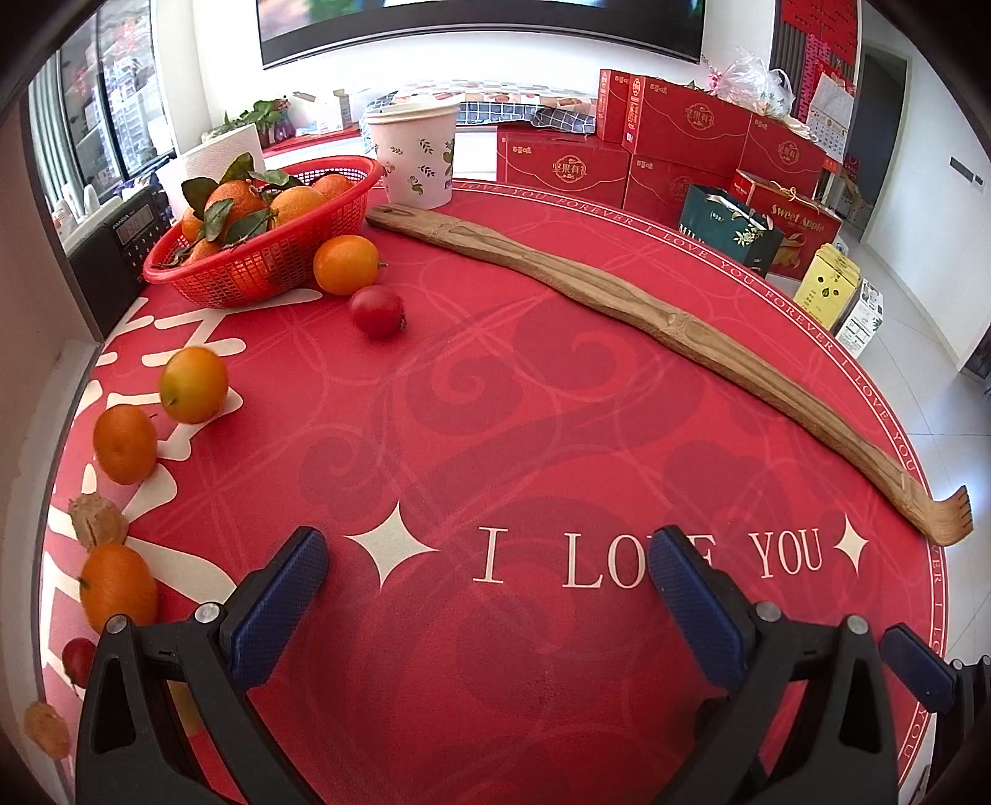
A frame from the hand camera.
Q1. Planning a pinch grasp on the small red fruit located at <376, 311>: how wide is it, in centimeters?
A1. 2.3 centimeters

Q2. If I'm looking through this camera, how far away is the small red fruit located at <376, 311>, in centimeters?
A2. 15.2 centimeters

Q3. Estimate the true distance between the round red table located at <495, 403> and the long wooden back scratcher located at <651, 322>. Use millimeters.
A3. 86 millimeters

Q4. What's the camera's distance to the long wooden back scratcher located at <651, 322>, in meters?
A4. 0.163 meters

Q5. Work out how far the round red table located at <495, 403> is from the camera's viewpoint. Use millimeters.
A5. 144 millimeters

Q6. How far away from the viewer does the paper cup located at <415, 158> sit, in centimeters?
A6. 21.4 centimeters

